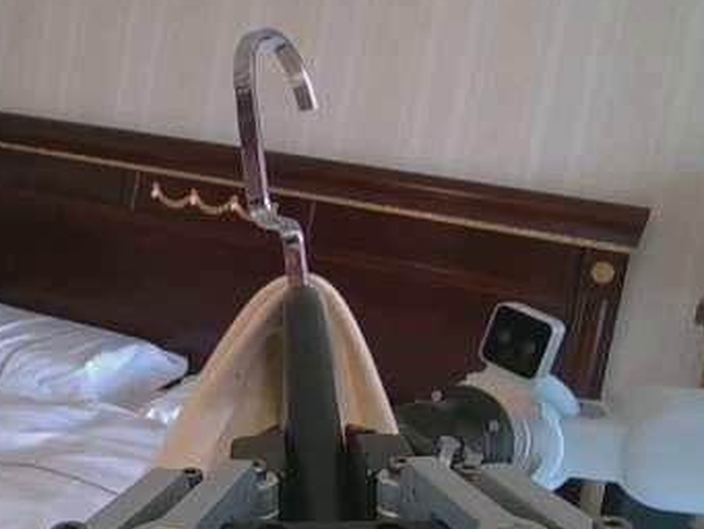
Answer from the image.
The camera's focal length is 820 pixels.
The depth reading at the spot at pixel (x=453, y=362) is 6 ft.
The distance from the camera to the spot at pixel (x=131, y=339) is 6 ft.
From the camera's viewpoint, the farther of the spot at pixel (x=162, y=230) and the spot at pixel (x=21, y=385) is the spot at pixel (x=162, y=230).
